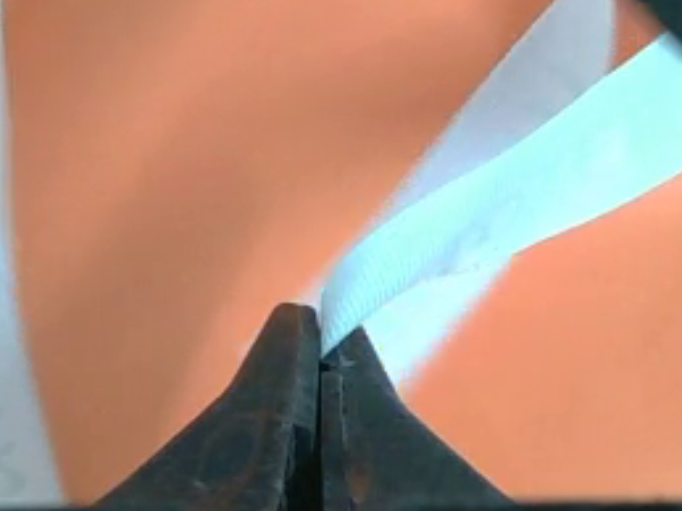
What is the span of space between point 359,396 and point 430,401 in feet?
0.285

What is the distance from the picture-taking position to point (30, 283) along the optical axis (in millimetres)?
190

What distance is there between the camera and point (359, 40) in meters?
0.194

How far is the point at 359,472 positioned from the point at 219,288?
0.109m

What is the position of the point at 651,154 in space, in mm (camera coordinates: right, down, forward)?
(54, -18, 179)

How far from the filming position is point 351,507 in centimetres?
8.0

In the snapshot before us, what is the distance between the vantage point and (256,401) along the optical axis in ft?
0.353

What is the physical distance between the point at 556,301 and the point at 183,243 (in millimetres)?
71

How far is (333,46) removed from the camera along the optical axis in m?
0.194

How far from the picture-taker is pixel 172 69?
193 mm

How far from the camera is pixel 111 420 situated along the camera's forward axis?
19.2cm

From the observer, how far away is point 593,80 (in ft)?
0.604

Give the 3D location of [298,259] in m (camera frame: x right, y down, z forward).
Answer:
(-0.008, 0.001, 0.193)

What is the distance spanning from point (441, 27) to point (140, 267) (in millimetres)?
73

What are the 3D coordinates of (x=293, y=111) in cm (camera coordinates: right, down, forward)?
(-0.9, -2.7, 19.3)

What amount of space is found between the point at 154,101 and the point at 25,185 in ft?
0.094

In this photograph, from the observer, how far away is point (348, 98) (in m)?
0.194

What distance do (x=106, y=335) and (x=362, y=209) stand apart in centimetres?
5.3
